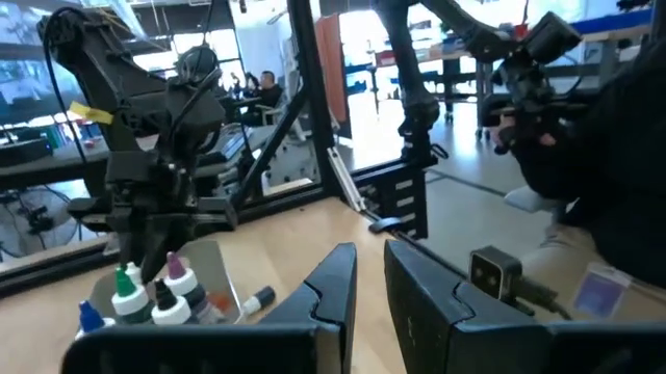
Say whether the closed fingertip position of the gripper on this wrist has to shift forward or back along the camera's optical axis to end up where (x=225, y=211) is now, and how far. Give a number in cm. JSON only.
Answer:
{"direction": "forward", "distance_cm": 27.1}

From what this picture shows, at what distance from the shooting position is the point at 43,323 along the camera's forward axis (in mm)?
454

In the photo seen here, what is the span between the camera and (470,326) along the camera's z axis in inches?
2.20

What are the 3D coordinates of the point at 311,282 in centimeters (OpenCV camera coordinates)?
(-0.5, 2.0, 7.6)

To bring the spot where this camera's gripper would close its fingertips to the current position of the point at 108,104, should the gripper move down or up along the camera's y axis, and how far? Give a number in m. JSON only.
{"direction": "up", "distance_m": 0.132}

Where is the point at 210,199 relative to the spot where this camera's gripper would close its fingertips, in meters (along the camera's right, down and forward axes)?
(-0.151, -0.009, 0.271)

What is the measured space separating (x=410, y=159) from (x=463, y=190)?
215.5 cm

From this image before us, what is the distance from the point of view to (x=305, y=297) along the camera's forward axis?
0.224ft

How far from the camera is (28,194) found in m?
2.70

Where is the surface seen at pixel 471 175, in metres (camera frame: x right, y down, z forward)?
(1.247, -0.144, 3.084)

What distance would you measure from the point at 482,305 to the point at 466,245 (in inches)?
82.78

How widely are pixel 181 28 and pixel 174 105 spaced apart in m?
4.07

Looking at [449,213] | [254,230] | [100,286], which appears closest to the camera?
[100,286]

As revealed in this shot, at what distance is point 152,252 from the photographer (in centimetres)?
36.0

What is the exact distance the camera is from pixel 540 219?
2140 mm

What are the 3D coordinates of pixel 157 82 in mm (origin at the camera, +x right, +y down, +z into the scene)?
(-245, -149, 461)

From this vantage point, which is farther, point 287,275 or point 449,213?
point 449,213

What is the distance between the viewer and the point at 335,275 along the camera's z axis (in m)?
0.08

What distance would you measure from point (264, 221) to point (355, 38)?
13.248 feet

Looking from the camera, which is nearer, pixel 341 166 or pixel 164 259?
pixel 164 259

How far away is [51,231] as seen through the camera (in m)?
2.73

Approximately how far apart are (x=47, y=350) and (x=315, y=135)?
51.8 cm

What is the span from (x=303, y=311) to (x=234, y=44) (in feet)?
13.85

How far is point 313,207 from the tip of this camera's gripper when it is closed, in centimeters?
59.3

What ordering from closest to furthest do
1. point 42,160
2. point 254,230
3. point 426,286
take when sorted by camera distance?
point 426,286 < point 254,230 < point 42,160

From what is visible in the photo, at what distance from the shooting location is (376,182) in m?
0.78

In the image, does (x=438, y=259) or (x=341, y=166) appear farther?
(x=341, y=166)
